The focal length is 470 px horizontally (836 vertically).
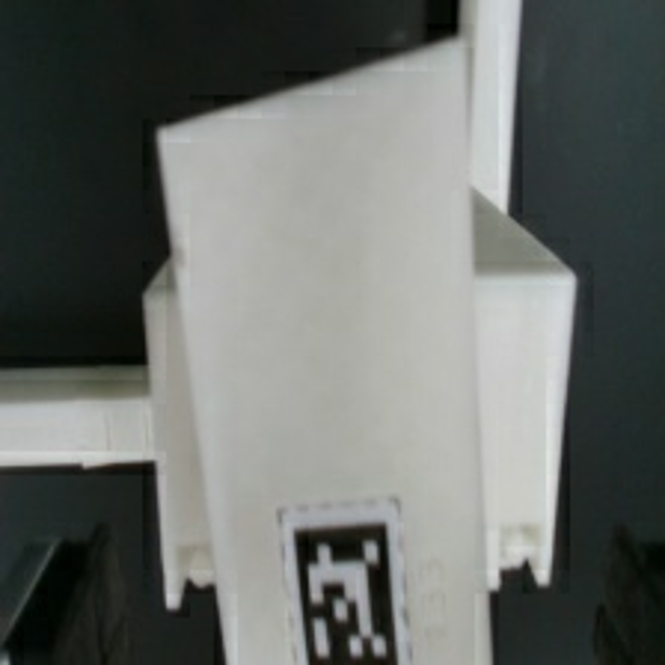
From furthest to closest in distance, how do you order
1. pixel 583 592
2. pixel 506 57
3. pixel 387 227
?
1. pixel 583 592
2. pixel 506 57
3. pixel 387 227

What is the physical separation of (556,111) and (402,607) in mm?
211

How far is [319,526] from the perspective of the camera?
0.336 ft

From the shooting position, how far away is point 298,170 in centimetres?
8.7

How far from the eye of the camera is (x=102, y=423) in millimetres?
248

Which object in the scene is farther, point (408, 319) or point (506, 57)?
point (506, 57)

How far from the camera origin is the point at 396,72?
3.21 inches

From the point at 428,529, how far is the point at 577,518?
241mm

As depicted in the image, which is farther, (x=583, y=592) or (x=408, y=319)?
(x=583, y=592)

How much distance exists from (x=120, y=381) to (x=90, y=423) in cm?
2.0

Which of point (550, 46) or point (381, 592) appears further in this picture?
point (550, 46)

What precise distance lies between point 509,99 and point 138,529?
0.827ft

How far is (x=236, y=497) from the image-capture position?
10.2 cm

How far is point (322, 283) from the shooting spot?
0.299 ft

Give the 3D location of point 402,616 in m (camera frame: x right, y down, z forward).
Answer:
(0.015, 0.037, 0.106)

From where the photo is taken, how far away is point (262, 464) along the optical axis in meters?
0.100

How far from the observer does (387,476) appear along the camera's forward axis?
0.330 ft

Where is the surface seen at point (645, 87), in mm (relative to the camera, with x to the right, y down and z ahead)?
(169, -74, 257)

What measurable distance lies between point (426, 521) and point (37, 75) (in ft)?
0.815

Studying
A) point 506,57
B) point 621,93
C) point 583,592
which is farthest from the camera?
point 583,592

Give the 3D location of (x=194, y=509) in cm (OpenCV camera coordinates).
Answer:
(-4.3, 3.1, 14.2)

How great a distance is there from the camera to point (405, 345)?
0.093m
